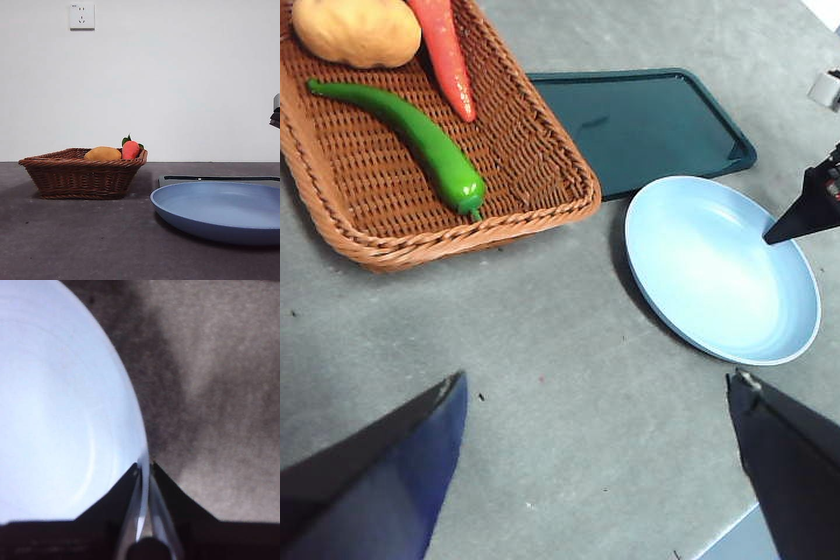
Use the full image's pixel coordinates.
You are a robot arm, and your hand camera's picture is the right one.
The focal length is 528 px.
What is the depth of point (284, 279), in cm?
32.9
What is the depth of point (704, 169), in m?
0.57
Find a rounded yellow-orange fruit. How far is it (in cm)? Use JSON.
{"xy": [357, 27], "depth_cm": 39.7}
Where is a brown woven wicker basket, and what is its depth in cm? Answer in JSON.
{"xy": [511, 217], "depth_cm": 34.4}
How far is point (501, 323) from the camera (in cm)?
37.3
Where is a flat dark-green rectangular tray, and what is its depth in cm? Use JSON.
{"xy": [644, 124], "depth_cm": 57.2}
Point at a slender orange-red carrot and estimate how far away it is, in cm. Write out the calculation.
Location: (442, 56)
Opposite edges: (431, 64), (462, 52)
Span in the image = √((462 − 431)² + (64 − 52)²) = 33 px
Real span ≈ 2.7 cm
Distance from the camera = focal length × real span / span in the image = 528 × 2.7 / 33 = 43.2 cm
